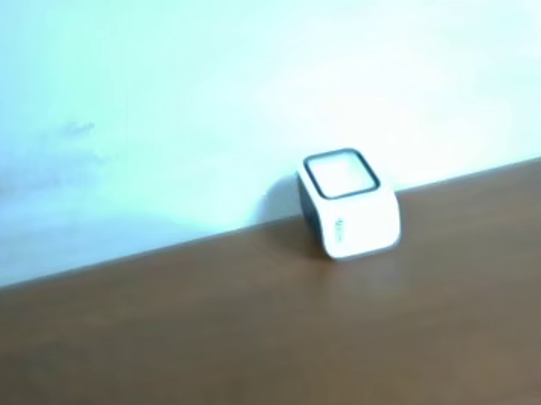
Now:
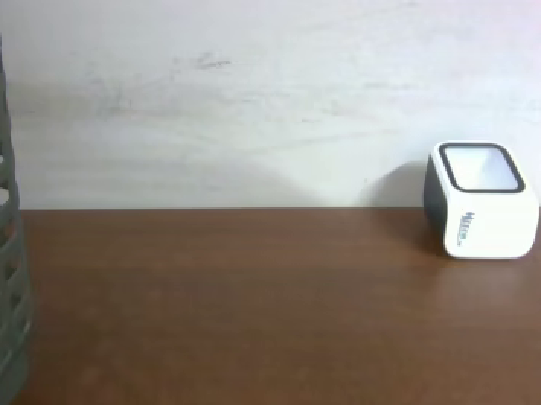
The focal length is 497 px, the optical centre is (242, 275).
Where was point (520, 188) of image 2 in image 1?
[376, 185]
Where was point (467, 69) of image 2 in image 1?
[310, 87]
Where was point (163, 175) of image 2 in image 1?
[57, 241]
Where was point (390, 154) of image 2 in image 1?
[264, 174]
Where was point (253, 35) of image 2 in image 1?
[109, 96]
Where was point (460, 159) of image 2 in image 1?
[323, 168]
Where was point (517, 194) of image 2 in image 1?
[375, 191]
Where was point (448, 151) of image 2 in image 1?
[311, 163]
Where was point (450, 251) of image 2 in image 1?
[332, 255]
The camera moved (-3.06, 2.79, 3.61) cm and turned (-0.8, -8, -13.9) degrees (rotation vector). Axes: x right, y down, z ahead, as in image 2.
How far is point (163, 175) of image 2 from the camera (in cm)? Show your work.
In image 1: (57, 241)
Lens distortion: small
Without the rotation = (57, 241) rotated by (0.8, 8, 13.9) degrees = (145, 202)
Parallax in y = 202 - 175 = 27 px
Pixels from centre = 202 - 275 = -73 px
Depth = (focal length * move down - pixels from centre * move ahead) / parallax = (497 * 2.79 - (-73) * 3.61) / 27 = (1386.63 - (-263.53)) / 27 = 1650.16 / 27 = 61.1 cm
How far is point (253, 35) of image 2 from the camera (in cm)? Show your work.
In image 1: (109, 96)
Lens distortion: small
Without the rotation = (109, 96) rotated by (0.8, 8, 13.9) degrees = (226, 74)
Parallax in y = 74 - 35 = 39 px
Pixels from centre = 74 - 275 = -201 px
Depth = (focal length * move down - pixels from centre * move ahead) / parallax = (497 * 2.79 - (-201) * 3.61) / 39 = (1386.63 - (-725.61)) / 39 = 2112.24 / 39 = 54.2 cm
